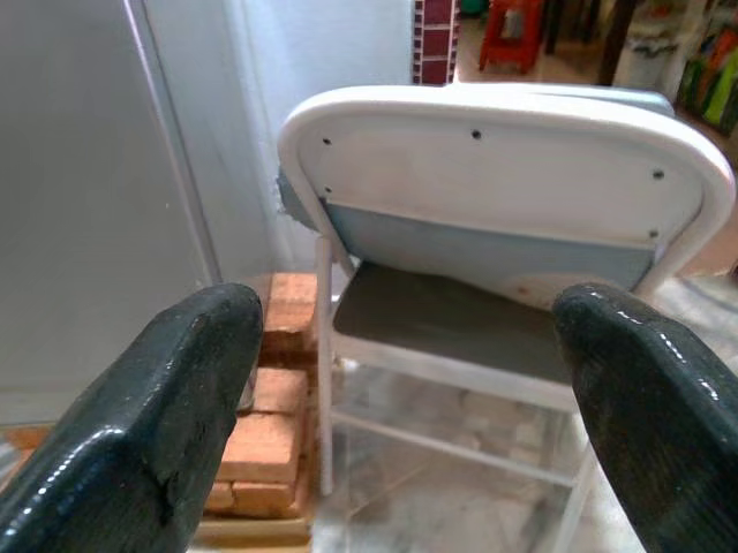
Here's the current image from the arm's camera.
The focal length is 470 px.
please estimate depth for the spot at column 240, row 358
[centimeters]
Maybe 8.7 centimeters.
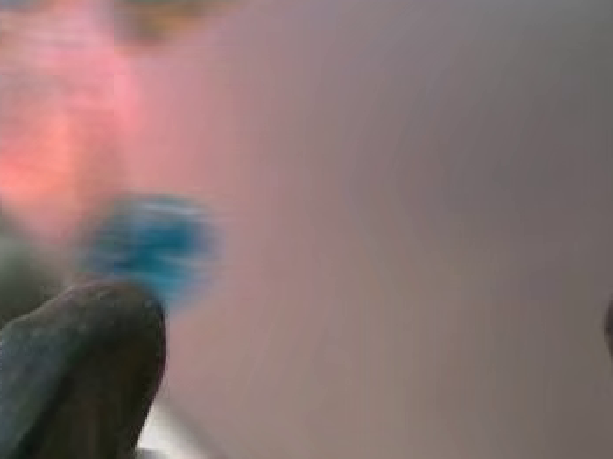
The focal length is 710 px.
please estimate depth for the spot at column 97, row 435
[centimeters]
Maybe 7.5 centimeters.
